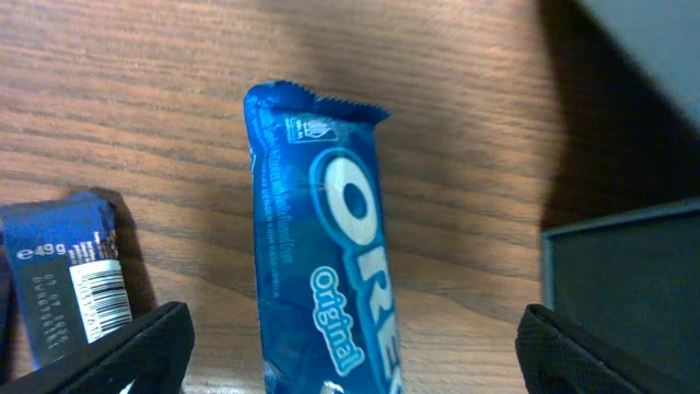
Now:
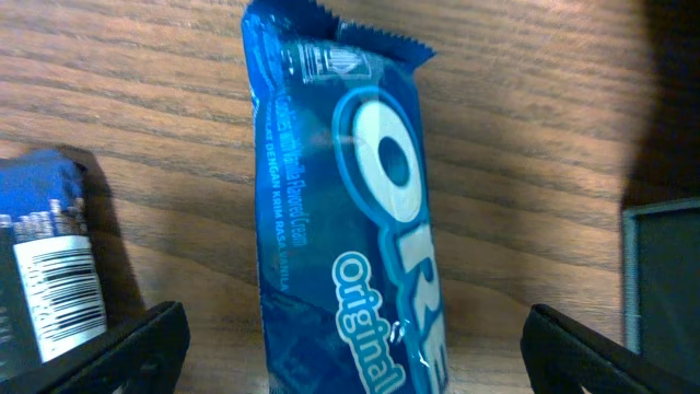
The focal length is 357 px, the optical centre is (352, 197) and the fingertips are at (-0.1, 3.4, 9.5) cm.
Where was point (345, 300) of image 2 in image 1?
[320, 301]
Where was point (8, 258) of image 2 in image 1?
[65, 277]
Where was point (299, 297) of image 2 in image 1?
[286, 300]
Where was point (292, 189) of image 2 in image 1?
[281, 222]
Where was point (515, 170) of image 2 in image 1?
[457, 202]
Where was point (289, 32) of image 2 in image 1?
[278, 107]
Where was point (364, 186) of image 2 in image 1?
[333, 219]
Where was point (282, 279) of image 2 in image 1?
[274, 288]
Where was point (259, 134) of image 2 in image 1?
[257, 182]
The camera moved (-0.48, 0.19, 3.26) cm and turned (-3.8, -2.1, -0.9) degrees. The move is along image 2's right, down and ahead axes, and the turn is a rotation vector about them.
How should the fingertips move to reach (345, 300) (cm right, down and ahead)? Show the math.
Same point in image 1: (320, 301)
Lens distortion: small
Corrected for the turn = (320, 301) rotated by (3.8, 2.1, 0.9) degrees = (332, 275)
Shift in y = 275 - 300 = -25 px
Pixels from centre = 275 - 197 = 78 px
Depth = (focal length · move down - pixels from centre · move ahead) / shift = (357 · 0.19 - 78 · 3.26) / (-25) = (67.83 - 254.28) / (-25) = -186.45 / (-25) = 7.5 cm
Right of the camera = (x - centre x) · depth / focal length = (345 - 352) · 7.5 / 357 = -0.1 cm
Down from the camera = (y - centre y) · depth / focal length = (300 - 197) · 7.5 / 357 = 2.2 cm
From the fingertips = (right, down, depth) - fingertips = (-0.1, 2.2, 7.5) - (-0.1, 3.4, 9.5) = (0.0, -1.2, -2.0) cm
Would the fingertips close on that exact spot? no
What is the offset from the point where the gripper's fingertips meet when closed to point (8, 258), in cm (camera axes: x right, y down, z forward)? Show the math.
Same point in image 1: (65, 277)
Lens distortion: small
Corrected for the turn = (65, 277) rotated by (3.8, 2.1, 0.9) degrees = (88, 246)
Shift in x = 88 - 8 = 80 px
Pixels from centre = 88 - 352 = -264 px
Depth = (focal length · move right - pixels from centre · move ahead) / shift = (357 · (-0.48) - (-264) · 3.26) / 80 = (-171.36 - (-860.64)) / 80 = 689.28 / 80 = 8.6 cm
Right of the camera = (x - centre x) · depth / focal length = (8 - 352) · 8.6 / 357 = -8.3 cm
Down from the camera = (y - centre y) · depth / focal length = (258 - 197) · 8.6 / 357 = 1.5 cm
From the fingertips = (right, down, depth) - fingertips = (-8.3, 1.5, 8.6) - (-0.1, 3.4, 9.5) = (-8.2, -1.9, -0.9) cm
Would the fingertips close on that exact spot? no
